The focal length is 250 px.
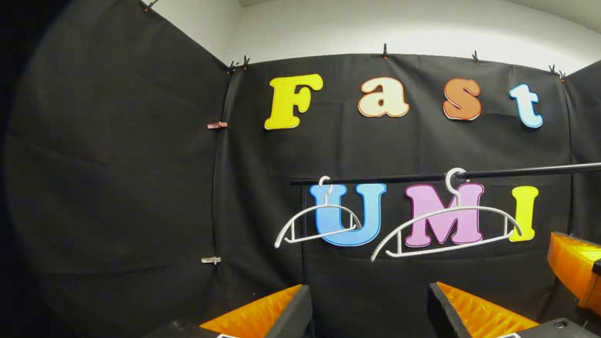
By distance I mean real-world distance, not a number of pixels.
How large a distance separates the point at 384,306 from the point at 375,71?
3.905 ft

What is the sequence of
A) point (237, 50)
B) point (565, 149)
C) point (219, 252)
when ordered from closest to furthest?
1. point (565, 149)
2. point (219, 252)
3. point (237, 50)

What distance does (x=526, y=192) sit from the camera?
2.128 ft

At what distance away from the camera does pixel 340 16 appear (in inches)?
56.55

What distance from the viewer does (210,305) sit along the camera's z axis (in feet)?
3.221

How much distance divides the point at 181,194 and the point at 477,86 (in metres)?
1.420

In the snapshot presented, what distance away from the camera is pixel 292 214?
1.046 m

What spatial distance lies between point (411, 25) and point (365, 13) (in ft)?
1.126

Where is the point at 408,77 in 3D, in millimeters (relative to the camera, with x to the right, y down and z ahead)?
(455, -473, 949)

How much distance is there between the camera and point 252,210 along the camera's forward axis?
110.1cm

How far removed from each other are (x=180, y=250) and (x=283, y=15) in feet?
6.154

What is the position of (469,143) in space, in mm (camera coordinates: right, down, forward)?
(680, -124, 828)

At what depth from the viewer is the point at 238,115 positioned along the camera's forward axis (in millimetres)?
1186

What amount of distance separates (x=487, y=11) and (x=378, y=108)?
59.28 inches

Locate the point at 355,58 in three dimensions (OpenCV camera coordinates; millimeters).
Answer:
(232, -603, 1047)

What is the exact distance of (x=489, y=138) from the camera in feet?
2.594

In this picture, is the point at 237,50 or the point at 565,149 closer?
the point at 565,149

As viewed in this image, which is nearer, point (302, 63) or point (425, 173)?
point (425, 173)

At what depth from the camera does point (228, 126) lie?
1.193m

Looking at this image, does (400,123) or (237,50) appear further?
(237,50)

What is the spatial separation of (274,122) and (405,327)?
1201 mm

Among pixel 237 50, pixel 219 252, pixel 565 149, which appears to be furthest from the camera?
pixel 237 50

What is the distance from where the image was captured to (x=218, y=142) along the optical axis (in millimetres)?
1198
